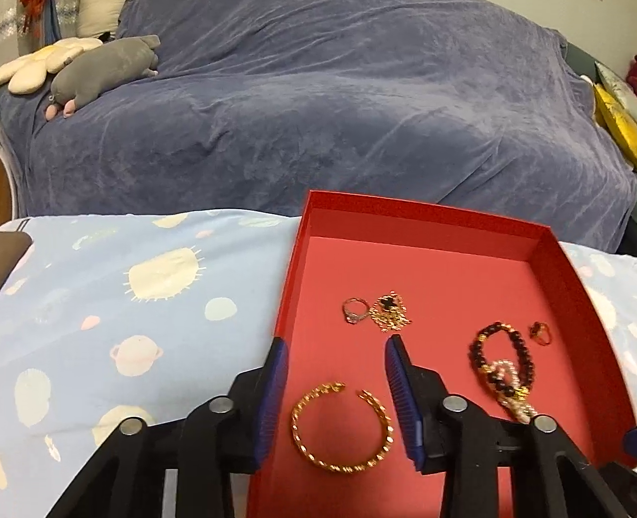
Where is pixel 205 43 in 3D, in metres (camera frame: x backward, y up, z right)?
(-0.894, 0.801, -0.431)

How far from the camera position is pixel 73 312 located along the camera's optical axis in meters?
0.200

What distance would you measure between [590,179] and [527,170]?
11.25 inches

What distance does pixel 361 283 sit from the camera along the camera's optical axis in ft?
0.816

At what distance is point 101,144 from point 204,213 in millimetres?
625

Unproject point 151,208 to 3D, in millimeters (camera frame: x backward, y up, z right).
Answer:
(-736, 137, -446)

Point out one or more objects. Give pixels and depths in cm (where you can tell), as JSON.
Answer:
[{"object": "gold bangle", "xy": [341, 425]}, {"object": "blue-grey throw", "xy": [334, 83], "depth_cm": 74.4}, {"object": "red tray", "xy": [561, 278], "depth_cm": 22.1}, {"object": "dark bead bracelet", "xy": [504, 358]}, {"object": "silver ring", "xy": [354, 309]}, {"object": "gold chain", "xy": [390, 311]}]

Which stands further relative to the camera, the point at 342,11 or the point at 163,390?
the point at 342,11

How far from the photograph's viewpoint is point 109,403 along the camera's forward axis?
153mm

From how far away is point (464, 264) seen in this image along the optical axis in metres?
0.271

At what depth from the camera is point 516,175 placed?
670 millimetres

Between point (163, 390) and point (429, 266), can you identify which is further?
point (429, 266)

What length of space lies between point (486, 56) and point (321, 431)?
1304 millimetres

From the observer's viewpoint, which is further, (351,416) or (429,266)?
(429,266)

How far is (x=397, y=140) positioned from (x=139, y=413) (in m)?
0.681

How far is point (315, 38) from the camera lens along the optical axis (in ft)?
2.739

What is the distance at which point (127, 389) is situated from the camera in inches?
6.43

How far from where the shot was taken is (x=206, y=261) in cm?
25.4
